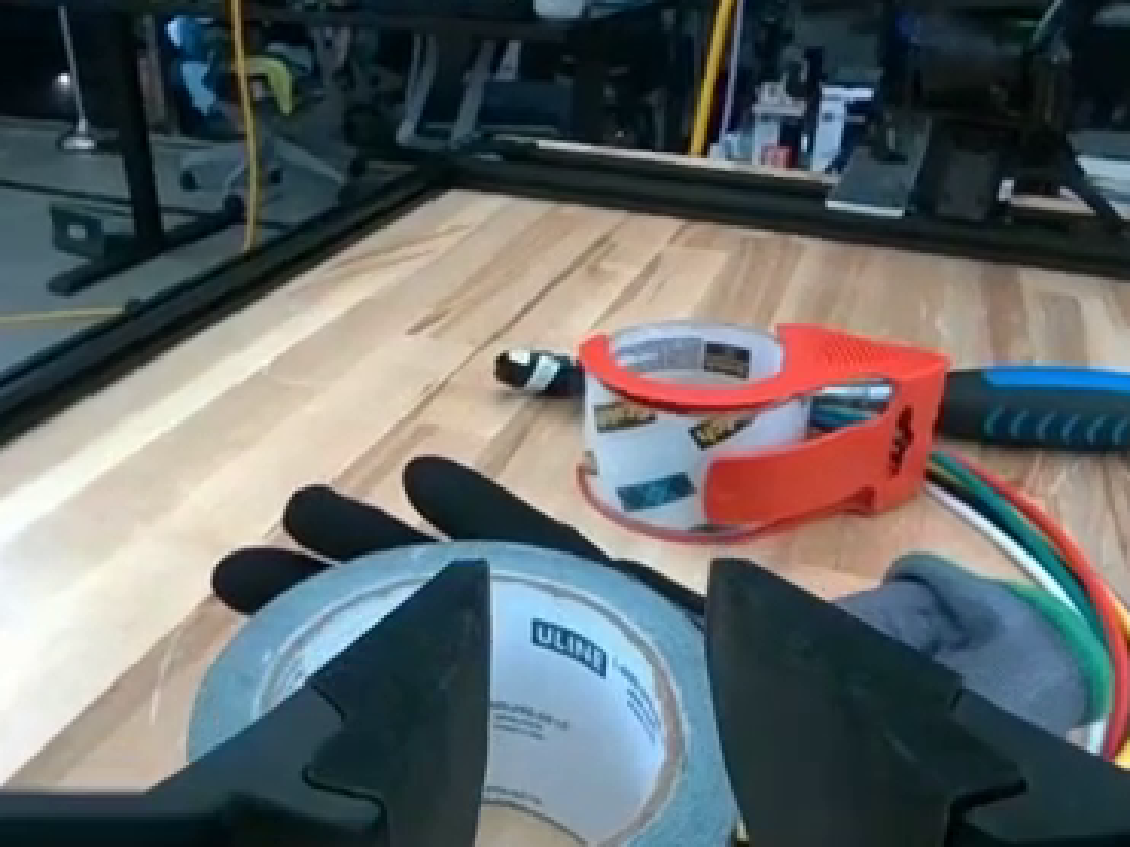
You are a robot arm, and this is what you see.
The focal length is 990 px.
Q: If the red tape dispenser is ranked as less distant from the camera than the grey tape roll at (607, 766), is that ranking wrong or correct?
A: Wrong
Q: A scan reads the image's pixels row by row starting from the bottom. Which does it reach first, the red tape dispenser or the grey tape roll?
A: The grey tape roll
